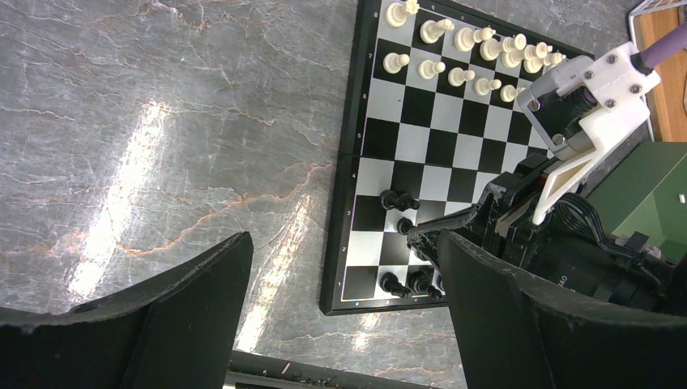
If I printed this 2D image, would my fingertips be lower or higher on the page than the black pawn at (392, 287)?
higher
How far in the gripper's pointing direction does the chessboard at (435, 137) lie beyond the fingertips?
around 162 mm
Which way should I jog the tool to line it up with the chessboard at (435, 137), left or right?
right
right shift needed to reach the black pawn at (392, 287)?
yes
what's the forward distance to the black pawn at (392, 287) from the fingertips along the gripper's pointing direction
around 59 mm
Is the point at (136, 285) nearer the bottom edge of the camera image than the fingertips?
yes
